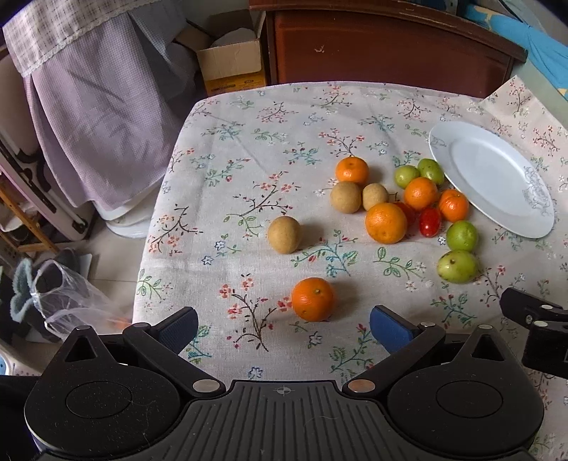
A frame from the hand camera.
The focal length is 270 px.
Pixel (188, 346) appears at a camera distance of seventeen centimetres.
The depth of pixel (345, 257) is twenty centimetres.
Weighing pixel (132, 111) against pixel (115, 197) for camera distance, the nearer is pixel (132, 111).
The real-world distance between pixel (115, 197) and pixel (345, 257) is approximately fifty centimetres.
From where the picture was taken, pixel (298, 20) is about twenty-seven centimetres away.
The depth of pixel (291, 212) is twenty-three centimetres.
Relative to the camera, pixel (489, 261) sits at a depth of nineteen centimetres.
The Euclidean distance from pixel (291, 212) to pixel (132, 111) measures forty centimetres.
